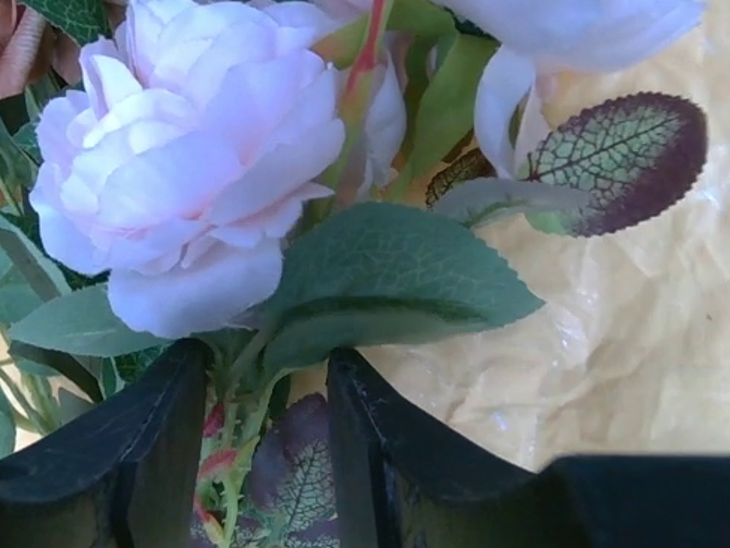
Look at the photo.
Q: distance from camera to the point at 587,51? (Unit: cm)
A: 13.4
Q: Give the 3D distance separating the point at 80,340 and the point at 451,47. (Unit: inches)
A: 4.0
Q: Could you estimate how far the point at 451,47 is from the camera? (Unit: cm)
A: 13.6
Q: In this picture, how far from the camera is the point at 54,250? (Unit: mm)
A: 120
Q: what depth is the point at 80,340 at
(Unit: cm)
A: 14.0
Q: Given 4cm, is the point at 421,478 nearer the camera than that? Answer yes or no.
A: no
